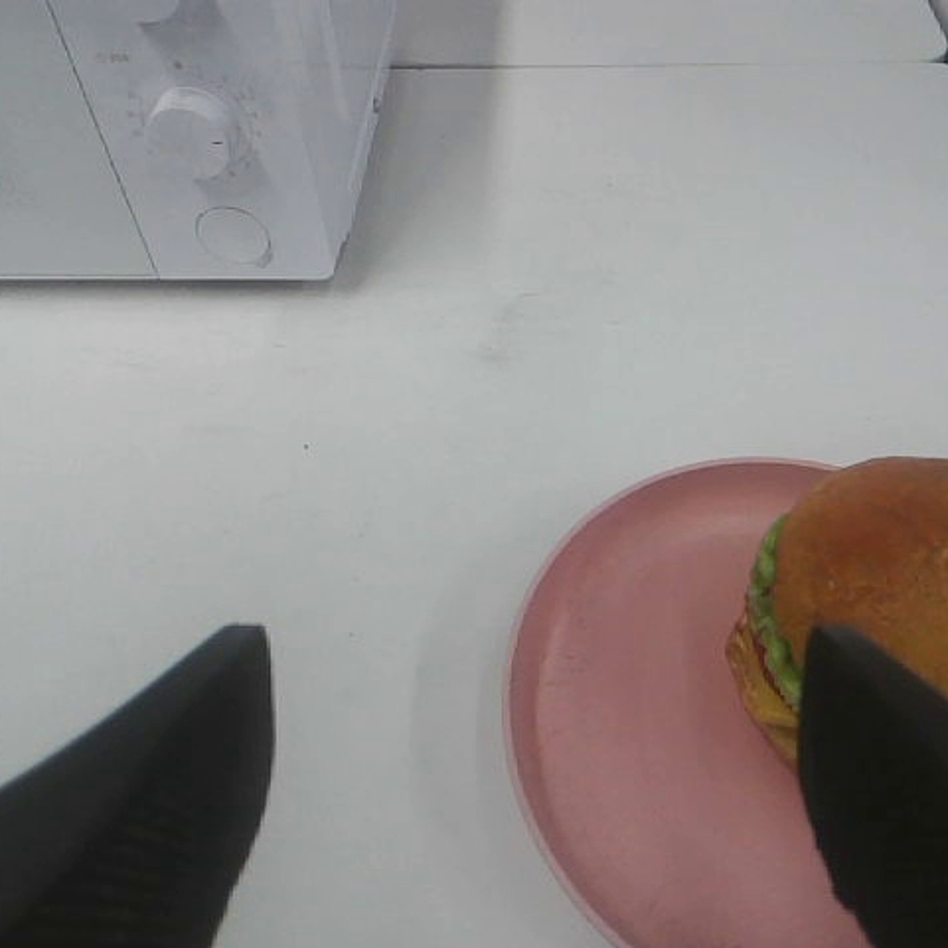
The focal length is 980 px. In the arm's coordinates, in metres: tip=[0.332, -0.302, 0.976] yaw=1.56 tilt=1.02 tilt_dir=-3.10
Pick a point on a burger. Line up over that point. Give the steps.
Burger: at (935, 595)
Spot straight below the gripper: below the image
Offset right in the image: about 0.106 m
Offset up in the image: about 0.089 m
Image right, in the arm's axes = (cos(yaw), sin(yaw)) = (cos(1.56), sin(1.56)) = (0.011, 1.000)
Image up, in the arm's axes = (-sin(yaw), cos(yaw)) = (-1.000, 0.011)
Move = offset right * image right + offset up * image up = 0.106 * (0.011, 1.000) + 0.089 * (-1.000, 0.011) = (-0.088, 0.107) m
Goal = tip + move = (0.332, -0.302) + (-0.088, 0.107) = (0.244, -0.195) m
Distance to move = sqrt((-0.088)^2 + 0.107^2) = 0.139 m
Lined up to begin with (within 0.02 m)? 0.139 >= 0.02, so no
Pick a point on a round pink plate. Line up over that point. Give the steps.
Round pink plate: at (638, 674)
Spot straight below the gripper: below the image
Offset right in the image: about 0.024 m
Offset up in the image: about 0.109 m
Image right, in the arm's axes = (cos(yaw), sin(yaw)) = (cos(1.56), sin(1.56)) = (0.011, 1.000)
Image up, in the arm's axes = (-sin(yaw), cos(yaw)) = (-1.000, 0.011)
Move = offset right * image right + offset up * image up = 0.024 * (0.011, 1.000) + 0.109 * (-1.000, 0.011) = (-0.109, 0.025) m
Goal = tip + move = (0.332, -0.302) + (-0.109, 0.025) = (0.223, -0.277) m
Distance to move = sqrt((-0.109)^2 + 0.025^2) = 0.112 m
Lined up to begin with (within 0.02 m)? 0.112 >= 0.02, so no
